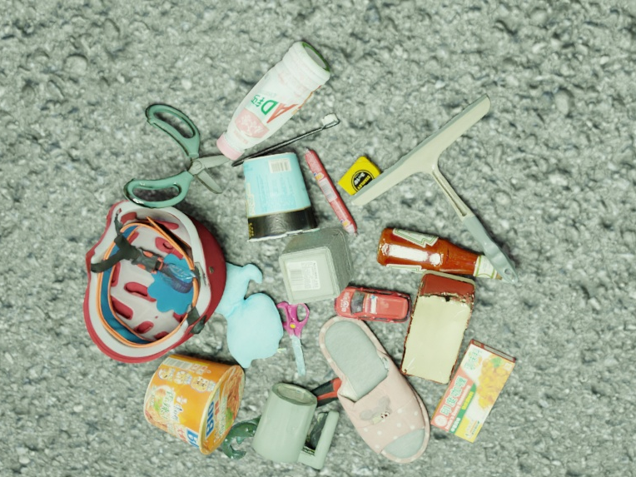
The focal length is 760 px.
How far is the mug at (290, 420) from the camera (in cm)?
123.5
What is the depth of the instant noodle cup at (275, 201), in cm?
113.4
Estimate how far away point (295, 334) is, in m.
1.24
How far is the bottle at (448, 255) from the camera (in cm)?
114.8
